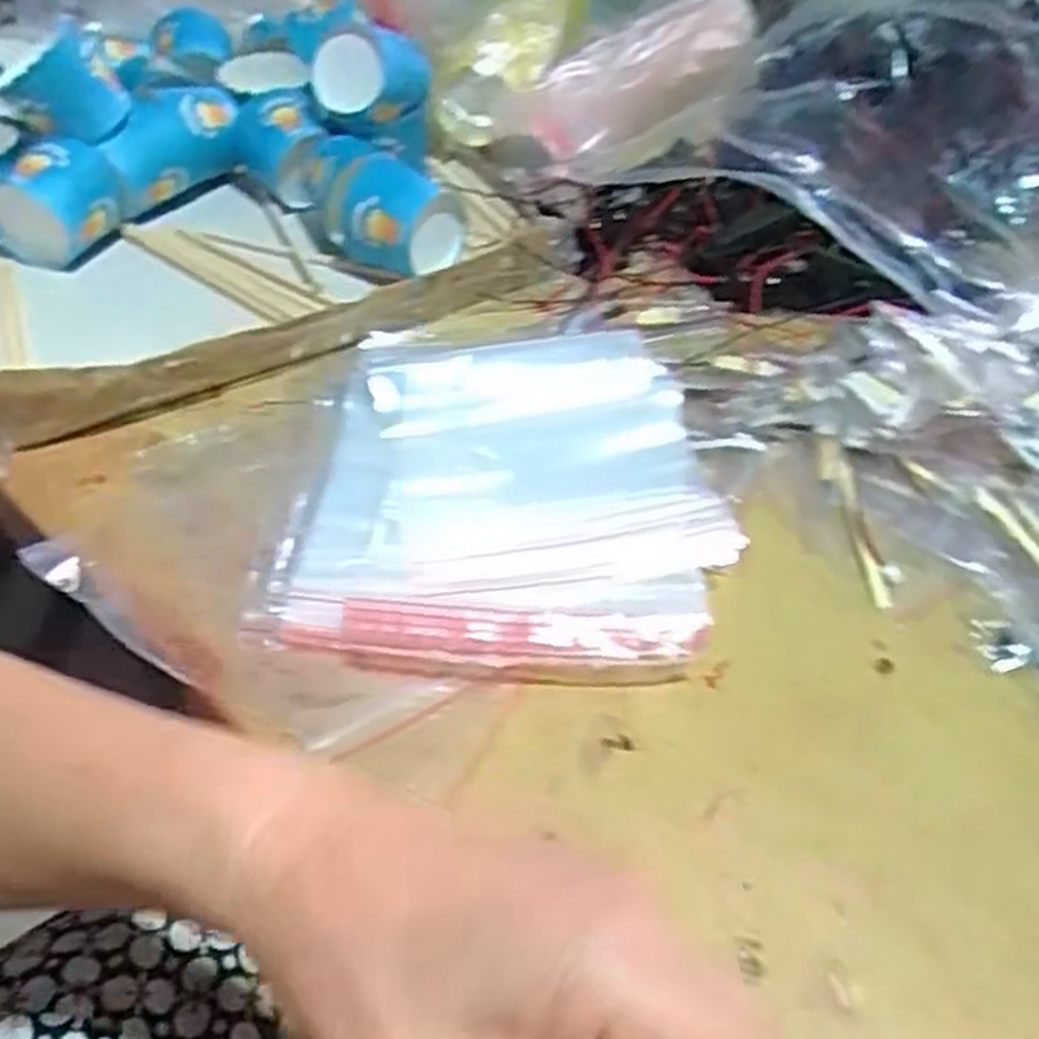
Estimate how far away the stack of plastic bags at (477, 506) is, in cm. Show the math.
Opposite edges: (281, 542), (745, 542)
Real size ≈ 20.2 cm
Size in pixels = 745 - 281 = 464 px
Focal length ≈ 940 px
Distance = focal length × real size / size in pixels = 940 × 20.2 / 464 = 40.9 cm
